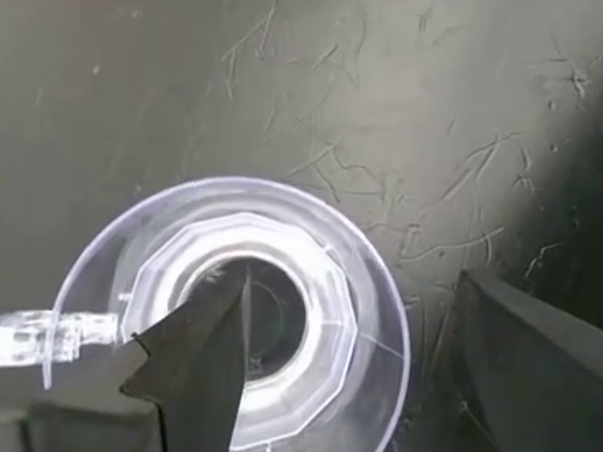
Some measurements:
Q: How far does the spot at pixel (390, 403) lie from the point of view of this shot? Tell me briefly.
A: The depth is 18.5 cm.
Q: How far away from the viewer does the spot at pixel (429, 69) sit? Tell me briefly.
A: About 19.5 cm.
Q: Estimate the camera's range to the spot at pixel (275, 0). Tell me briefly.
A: Looks like 19.2 cm.
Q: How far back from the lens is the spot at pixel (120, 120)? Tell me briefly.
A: That's 18.5 cm.
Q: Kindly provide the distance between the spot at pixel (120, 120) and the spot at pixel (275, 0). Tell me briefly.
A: About 7.2 cm apart.
